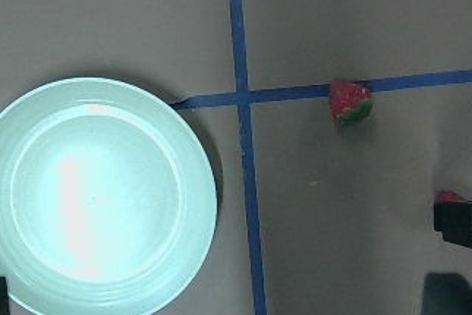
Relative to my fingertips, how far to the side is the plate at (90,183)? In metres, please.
0.081 metres left.
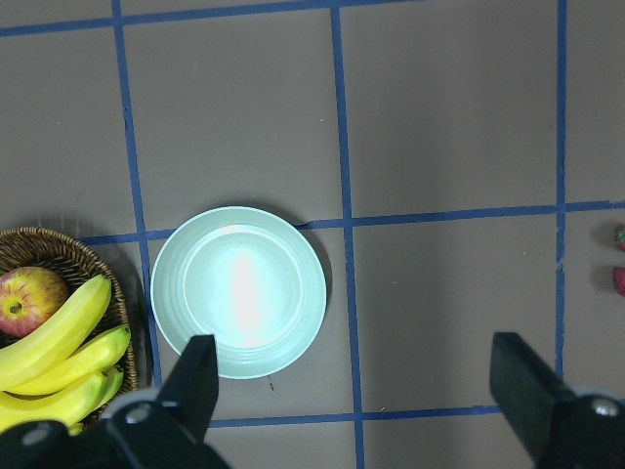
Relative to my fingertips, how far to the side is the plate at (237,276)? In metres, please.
0.115 metres left.
